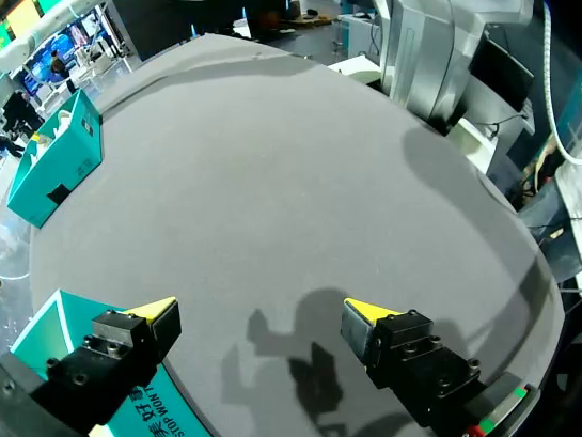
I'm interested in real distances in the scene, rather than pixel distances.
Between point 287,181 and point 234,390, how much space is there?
0.293m

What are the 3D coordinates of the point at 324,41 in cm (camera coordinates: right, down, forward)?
(51.9, -241.5, 236.7)

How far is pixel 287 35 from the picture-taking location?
2510 mm

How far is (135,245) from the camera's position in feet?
0.970

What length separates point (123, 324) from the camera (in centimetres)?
6.1

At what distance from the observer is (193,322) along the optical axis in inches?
9.58

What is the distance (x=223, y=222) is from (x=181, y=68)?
0.648 metres

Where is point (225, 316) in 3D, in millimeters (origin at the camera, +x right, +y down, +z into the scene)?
(-77, 119, 247)

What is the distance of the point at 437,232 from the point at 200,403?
1.286ft

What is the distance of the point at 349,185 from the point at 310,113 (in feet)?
0.579

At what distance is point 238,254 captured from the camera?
283mm

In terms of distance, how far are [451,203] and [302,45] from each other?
117.16 inches

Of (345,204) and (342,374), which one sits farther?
(345,204)

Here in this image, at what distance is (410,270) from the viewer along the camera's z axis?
25.8 centimetres

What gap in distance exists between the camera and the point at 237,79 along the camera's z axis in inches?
19.11

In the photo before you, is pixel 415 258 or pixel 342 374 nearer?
pixel 342 374

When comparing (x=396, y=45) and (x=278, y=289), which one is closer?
(x=278, y=289)

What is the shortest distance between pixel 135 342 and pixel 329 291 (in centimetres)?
22.5

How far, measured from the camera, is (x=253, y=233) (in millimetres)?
295

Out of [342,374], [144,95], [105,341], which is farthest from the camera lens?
[144,95]

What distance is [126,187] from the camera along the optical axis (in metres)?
0.352

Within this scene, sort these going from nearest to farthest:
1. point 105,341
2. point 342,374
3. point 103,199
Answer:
point 105,341, point 342,374, point 103,199

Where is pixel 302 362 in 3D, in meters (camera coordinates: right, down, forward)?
(0.017, 0.163, 0.219)
